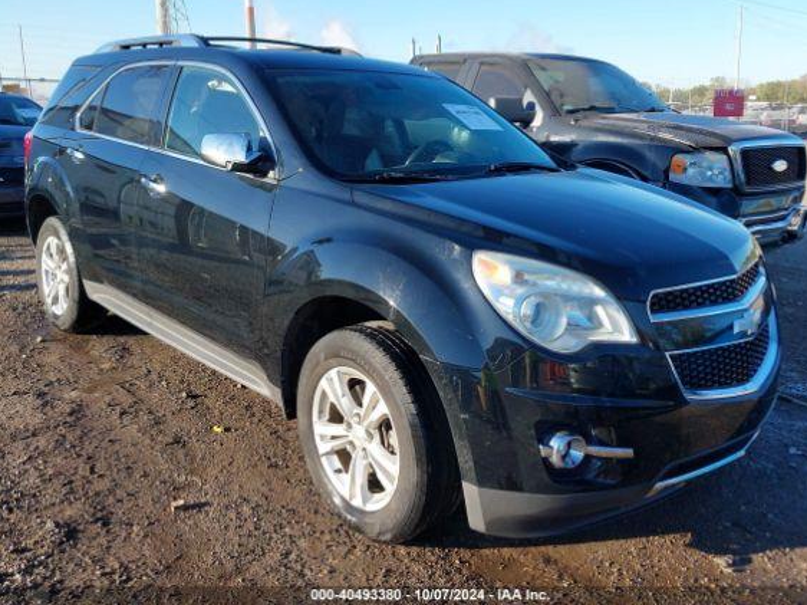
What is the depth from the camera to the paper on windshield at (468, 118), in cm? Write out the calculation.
Edge pixels: (442, 104), (501, 129)
Actual size across the view ≈ 34.3 cm
Size in pixels = √((501 - 442)² + (129 - 104)²) = 64 px
Focal length ≈ 770 px
Distance = focal length · actual size / size in pixels = 770 · 34.3 / 64 = 412.7 cm
